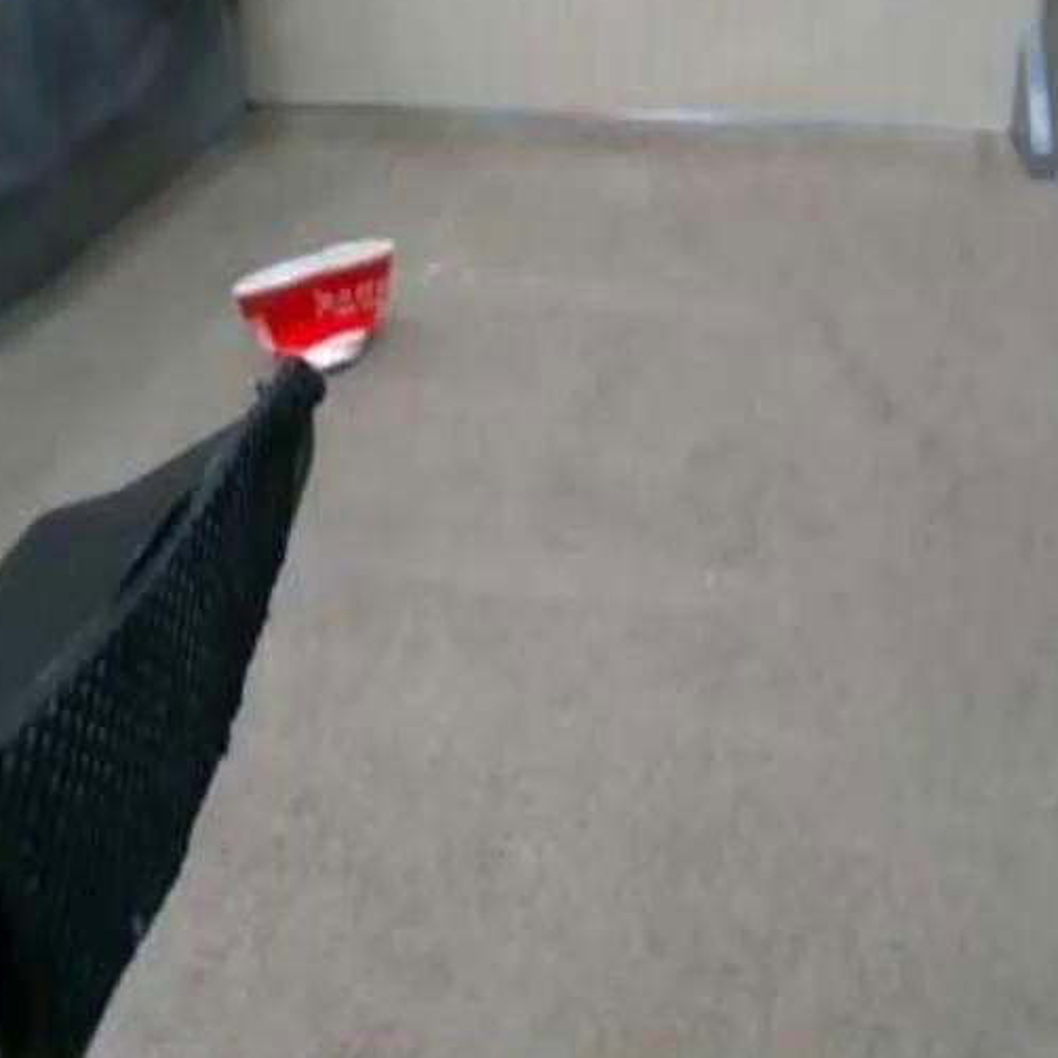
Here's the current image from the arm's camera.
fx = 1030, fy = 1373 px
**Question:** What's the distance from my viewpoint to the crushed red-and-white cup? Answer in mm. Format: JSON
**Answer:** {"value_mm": 1042}

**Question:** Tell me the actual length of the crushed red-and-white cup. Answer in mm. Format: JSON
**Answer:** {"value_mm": 135}

